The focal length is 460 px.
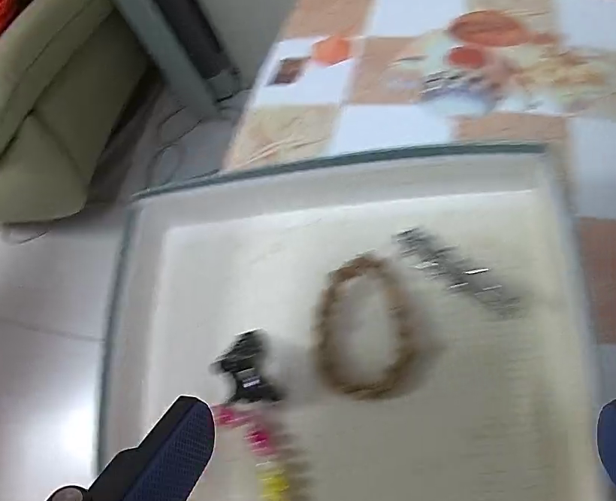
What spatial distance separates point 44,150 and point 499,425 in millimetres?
885

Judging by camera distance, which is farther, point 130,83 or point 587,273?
point 130,83

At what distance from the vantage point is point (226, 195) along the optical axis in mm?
234

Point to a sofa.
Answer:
(17, 100)

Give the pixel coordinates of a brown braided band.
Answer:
(366, 329)

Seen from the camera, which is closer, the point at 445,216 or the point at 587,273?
the point at 587,273

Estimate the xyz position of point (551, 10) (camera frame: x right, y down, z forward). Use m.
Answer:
(0.159, -0.170, 0.257)

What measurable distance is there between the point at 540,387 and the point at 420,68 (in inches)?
7.77

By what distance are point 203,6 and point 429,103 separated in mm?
871

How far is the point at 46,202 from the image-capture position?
0.907m

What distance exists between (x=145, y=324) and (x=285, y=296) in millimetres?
80

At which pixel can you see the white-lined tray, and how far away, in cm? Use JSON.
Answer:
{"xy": [550, 198], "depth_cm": 18.2}

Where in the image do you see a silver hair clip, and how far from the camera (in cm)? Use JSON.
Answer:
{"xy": [460, 271], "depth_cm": 19.8}

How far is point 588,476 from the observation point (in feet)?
0.450

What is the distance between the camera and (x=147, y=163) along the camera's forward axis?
1.136m

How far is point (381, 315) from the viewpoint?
0.666 feet

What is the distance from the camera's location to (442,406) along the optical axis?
0.178 m

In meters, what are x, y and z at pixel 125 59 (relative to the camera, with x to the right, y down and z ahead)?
(-0.445, -0.438, 0.962)

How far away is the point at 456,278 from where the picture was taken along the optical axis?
19.8 centimetres

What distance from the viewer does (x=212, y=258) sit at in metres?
0.246

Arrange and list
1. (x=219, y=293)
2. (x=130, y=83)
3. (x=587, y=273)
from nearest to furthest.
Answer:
1. (x=587, y=273)
2. (x=219, y=293)
3. (x=130, y=83)
